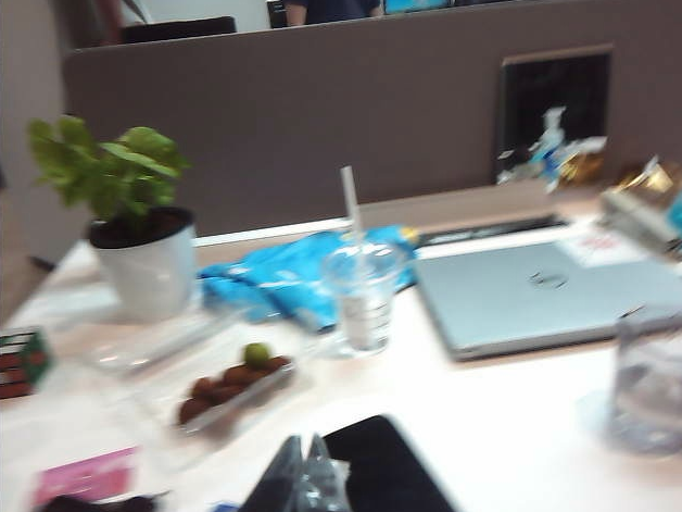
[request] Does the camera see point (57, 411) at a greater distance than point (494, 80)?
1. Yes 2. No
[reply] 2
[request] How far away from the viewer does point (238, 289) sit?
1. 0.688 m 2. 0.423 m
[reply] 1
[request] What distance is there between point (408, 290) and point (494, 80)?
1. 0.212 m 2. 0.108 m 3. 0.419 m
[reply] 3
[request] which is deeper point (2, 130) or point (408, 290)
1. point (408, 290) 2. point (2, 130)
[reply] 2
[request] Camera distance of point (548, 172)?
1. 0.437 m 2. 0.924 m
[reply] 2
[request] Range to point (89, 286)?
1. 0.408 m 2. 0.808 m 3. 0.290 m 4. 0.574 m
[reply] 2
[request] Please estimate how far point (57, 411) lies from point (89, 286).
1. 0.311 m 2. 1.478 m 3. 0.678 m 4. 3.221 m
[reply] 1
